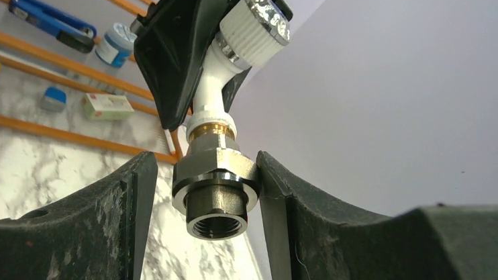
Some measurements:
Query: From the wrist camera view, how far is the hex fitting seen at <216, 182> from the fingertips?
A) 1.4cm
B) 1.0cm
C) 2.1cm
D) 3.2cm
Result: D
